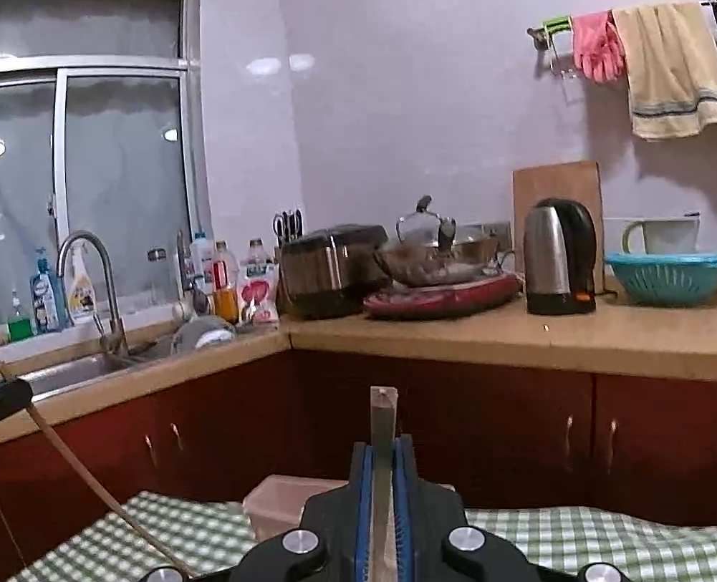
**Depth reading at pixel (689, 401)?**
It's roughly 0.47 m from the lens.

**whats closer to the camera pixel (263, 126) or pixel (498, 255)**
Closer: pixel (498, 255)

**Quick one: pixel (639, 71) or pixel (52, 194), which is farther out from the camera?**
Pixel (52, 194) is the more distant one.

